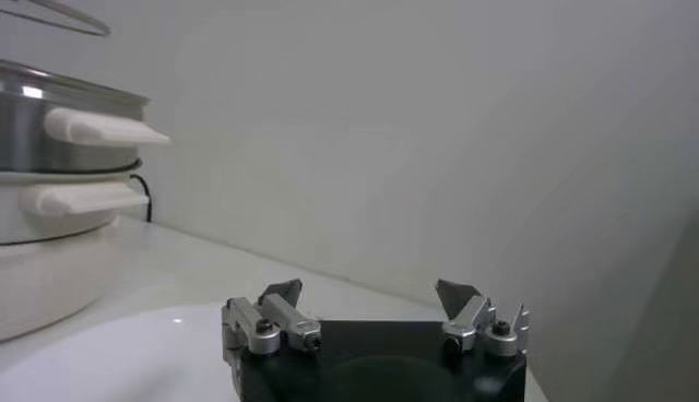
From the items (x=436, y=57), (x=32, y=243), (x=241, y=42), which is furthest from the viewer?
(x=241, y=42)

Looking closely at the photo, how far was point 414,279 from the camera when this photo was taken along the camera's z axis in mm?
592

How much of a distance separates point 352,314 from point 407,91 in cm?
33.9

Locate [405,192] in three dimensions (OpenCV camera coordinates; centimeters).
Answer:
(8.3, -2.0, 57.4)

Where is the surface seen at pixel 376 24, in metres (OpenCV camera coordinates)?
(0.034, -0.274, 0.547)

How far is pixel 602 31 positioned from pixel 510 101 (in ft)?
0.492

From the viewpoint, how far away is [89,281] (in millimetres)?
346

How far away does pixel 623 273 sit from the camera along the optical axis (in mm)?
549

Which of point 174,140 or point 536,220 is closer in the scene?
point 536,220

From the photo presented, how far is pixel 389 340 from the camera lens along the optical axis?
0.155m

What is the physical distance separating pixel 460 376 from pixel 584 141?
519 mm

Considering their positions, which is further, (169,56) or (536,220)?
(169,56)

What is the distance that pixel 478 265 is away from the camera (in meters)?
0.575

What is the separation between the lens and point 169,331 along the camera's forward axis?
33.6 cm

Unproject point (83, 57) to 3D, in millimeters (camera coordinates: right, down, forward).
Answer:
(-479, -262, 637)

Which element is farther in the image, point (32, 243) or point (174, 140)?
point (174, 140)

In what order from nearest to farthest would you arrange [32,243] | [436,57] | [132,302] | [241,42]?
[32,243], [132,302], [436,57], [241,42]

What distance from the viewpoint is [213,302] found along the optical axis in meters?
0.439

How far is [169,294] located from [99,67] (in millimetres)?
466

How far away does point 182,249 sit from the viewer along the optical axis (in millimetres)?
568

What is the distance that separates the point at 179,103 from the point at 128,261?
28.6 centimetres

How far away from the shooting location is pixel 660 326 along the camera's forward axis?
0.555 meters

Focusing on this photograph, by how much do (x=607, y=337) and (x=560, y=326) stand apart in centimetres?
7.4
